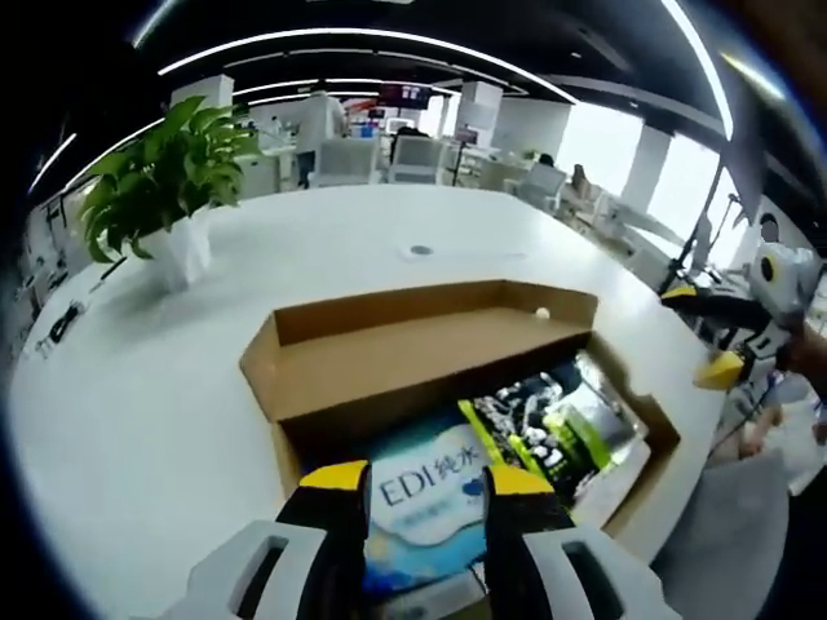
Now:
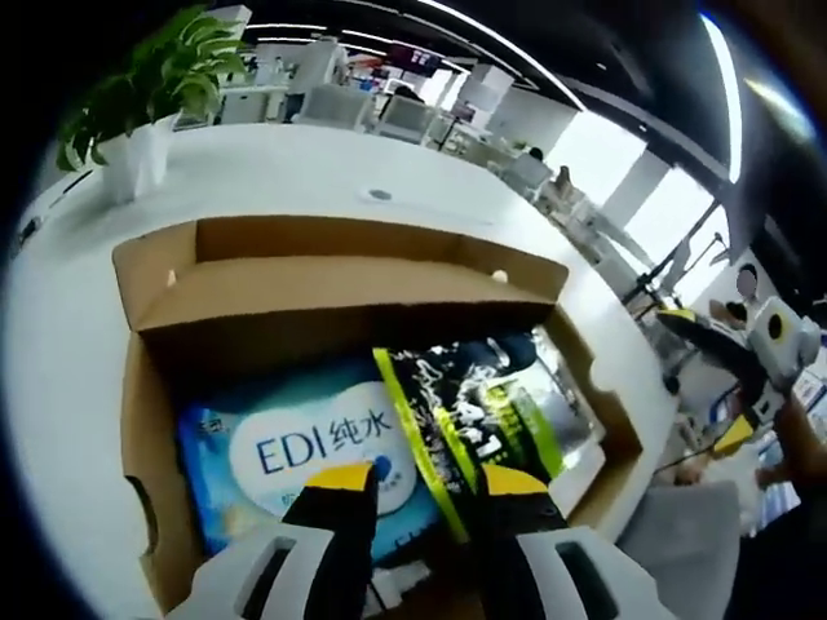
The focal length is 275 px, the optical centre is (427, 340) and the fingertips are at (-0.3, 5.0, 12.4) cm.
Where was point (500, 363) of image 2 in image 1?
[553, 392]
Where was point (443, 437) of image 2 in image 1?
[518, 456]
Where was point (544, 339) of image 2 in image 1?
[586, 361]
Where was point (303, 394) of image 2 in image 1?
[409, 442]
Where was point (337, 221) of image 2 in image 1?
[397, 293]
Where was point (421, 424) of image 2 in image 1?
[501, 450]
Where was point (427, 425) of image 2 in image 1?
[505, 450]
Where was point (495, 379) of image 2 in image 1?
[551, 405]
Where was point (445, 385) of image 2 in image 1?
[514, 418]
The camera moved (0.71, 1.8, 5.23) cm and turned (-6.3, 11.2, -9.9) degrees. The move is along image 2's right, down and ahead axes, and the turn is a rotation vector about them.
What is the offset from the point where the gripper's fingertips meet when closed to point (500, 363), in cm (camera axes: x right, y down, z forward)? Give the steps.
In image 1: (553, 392)
Lens distortion: too large to triangulate
Depth ~ 18.6 cm
Right of the camera ~ 5.1 cm
Down from the camera ~ 1.6 cm
Offset = (right, down, depth) - fingertips = (5.1, 1.6, 18.6) - (-0.3, 5.0, 12.4) = (5.4, -3.4, 6.2) cm
Is that point where the fingertips would close? no
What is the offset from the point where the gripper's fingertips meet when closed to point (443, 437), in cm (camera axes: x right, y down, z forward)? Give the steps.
In image 1: (518, 456)
Lens distortion: too large to triangulate
Depth ~ 13.8 cm
Right of the camera ~ 0.8 cm
Down from the camera ~ 5.1 cm
Offset = (right, down, depth) - fingertips = (0.8, 5.1, 13.8) - (-0.3, 5.0, 12.4) = (1.1, 0.1, 1.4) cm
Is that point where the fingertips would close? maybe
